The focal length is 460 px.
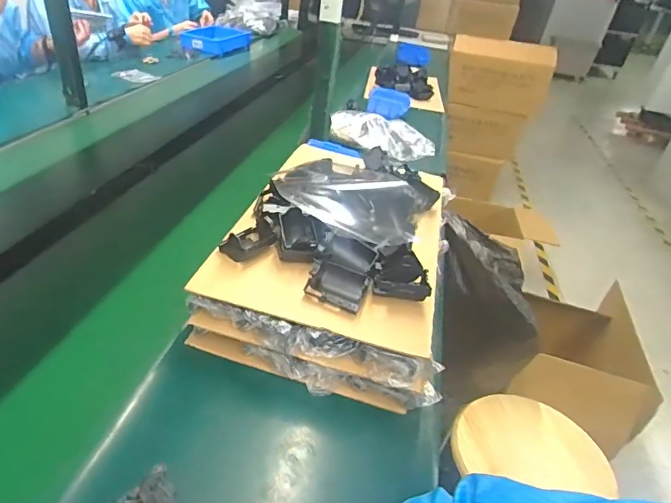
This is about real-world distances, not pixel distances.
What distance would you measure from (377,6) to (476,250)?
6.288 feet

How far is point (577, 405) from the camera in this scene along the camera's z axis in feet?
3.57

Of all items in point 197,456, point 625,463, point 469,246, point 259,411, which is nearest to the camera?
point 197,456

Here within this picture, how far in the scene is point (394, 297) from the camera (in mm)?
584

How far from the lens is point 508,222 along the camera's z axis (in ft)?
6.42

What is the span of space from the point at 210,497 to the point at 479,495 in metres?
0.25

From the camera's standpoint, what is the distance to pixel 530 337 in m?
0.88

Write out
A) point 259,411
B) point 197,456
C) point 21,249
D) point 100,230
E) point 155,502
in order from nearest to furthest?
point 155,502 < point 197,456 < point 259,411 < point 21,249 < point 100,230

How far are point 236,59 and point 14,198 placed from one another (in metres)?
1.20

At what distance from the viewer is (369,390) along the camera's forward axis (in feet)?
1.85

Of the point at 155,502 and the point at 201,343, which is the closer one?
the point at 155,502

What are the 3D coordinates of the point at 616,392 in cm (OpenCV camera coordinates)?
(65.5, 33.1, 110.2)

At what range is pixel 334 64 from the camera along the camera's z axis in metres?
1.02

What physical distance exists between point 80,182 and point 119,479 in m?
1.18

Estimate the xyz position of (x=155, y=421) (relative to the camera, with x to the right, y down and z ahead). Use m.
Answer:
(-0.194, 0.183, 0.477)

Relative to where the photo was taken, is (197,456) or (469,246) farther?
(469,246)

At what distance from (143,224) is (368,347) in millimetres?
802

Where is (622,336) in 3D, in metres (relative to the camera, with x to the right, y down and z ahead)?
(0.798, 0.240, 1.322)

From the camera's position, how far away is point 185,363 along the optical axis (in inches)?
21.94

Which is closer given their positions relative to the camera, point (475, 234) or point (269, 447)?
point (269, 447)

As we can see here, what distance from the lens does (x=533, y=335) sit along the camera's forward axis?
87.7 centimetres

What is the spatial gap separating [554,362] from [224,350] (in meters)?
0.87

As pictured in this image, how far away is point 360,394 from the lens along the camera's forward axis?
1.862ft
